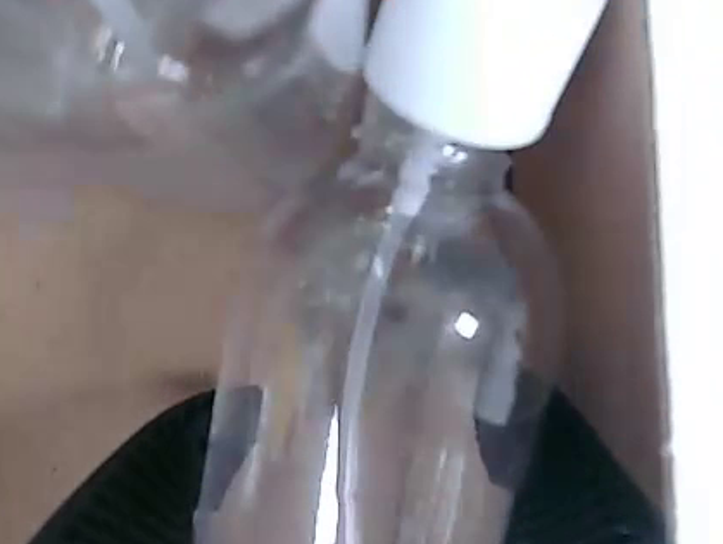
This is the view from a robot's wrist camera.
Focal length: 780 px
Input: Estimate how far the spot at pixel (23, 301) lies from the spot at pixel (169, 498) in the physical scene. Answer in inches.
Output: Straight line: 2.4 inches.
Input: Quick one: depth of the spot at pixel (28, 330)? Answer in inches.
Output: Maybe 5.5 inches.
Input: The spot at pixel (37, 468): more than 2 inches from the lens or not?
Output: yes
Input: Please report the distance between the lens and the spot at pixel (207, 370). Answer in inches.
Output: It's roughly 5.6 inches from the lens.
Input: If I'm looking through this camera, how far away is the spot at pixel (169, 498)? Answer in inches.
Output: Around 3.8 inches.
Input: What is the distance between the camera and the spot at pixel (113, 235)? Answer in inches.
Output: Around 5.6 inches.
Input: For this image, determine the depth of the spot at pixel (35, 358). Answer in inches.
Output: The spot at pixel (35, 358) sits about 5.5 inches away.
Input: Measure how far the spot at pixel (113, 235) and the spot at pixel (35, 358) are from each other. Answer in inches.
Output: Estimated: 1.0 inches.
